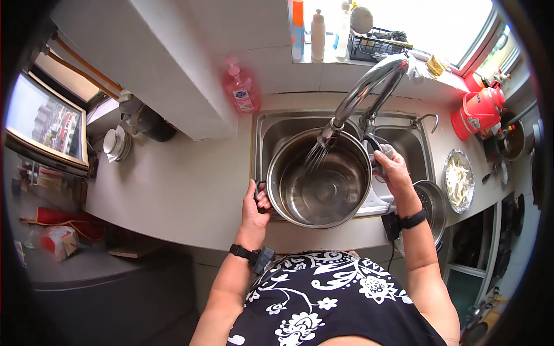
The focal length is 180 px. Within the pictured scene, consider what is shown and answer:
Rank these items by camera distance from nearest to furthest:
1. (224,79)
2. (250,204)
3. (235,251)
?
1. (235,251)
2. (250,204)
3. (224,79)

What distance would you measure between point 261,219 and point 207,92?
35.4 centimetres

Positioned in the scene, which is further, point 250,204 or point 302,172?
point 302,172

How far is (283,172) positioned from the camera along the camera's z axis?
21.24 inches

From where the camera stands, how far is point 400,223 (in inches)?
12.18

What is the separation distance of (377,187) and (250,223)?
45.6 centimetres

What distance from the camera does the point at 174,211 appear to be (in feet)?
2.070

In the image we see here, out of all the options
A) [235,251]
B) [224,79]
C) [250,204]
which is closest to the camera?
[235,251]

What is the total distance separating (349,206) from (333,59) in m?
0.483

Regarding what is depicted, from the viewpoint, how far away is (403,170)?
314 mm

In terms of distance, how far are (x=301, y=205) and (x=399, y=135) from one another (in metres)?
0.605

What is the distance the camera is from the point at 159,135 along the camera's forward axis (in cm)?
61.7

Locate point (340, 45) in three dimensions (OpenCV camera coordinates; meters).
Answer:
(0.211, -0.389, 0.450)

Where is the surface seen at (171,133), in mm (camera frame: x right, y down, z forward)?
(-426, -134, 633)

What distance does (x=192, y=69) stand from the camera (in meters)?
0.335

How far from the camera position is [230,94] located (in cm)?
54.4

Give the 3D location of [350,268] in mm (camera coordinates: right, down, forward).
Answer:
(139, 192, 270)

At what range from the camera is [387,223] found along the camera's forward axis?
0.344 metres

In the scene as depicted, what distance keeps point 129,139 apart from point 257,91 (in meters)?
0.716

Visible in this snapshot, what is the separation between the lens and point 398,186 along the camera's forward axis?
0.308 metres

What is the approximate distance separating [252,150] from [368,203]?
451 mm

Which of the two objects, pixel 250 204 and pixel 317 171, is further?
pixel 317 171
